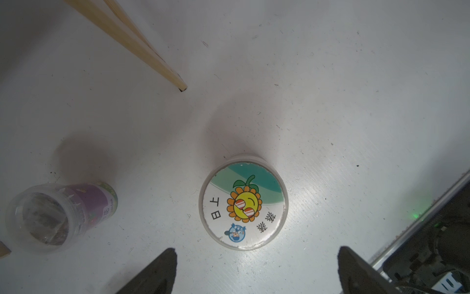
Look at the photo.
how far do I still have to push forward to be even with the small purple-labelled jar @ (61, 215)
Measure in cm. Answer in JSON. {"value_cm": 6.5}
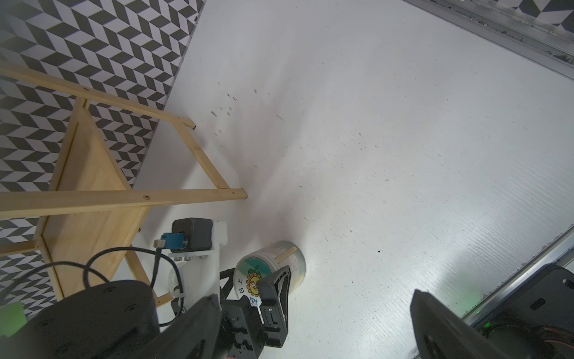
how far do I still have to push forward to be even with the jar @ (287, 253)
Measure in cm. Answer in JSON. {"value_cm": 16.8}
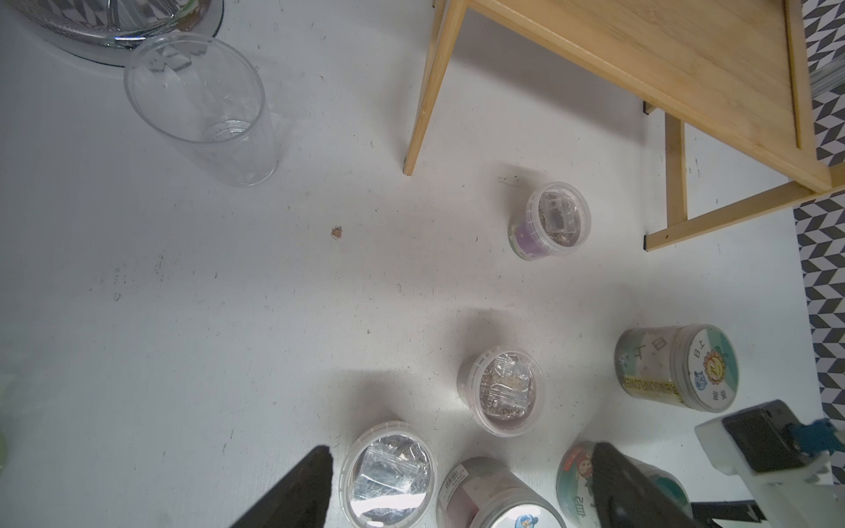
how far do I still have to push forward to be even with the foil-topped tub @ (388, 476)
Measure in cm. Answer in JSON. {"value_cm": 7.0}
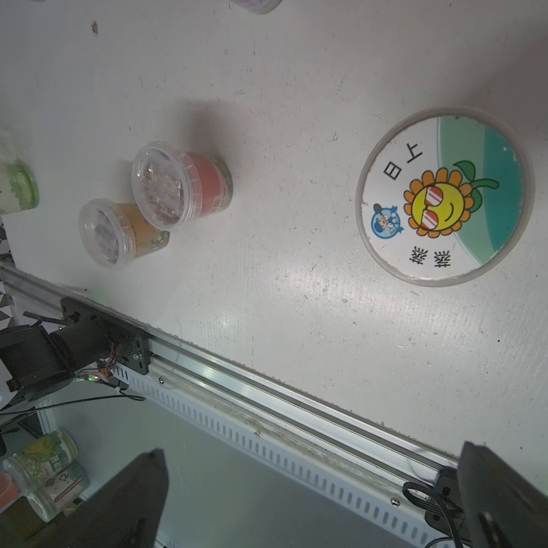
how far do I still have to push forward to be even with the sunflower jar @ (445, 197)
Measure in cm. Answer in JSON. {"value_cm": 9.2}
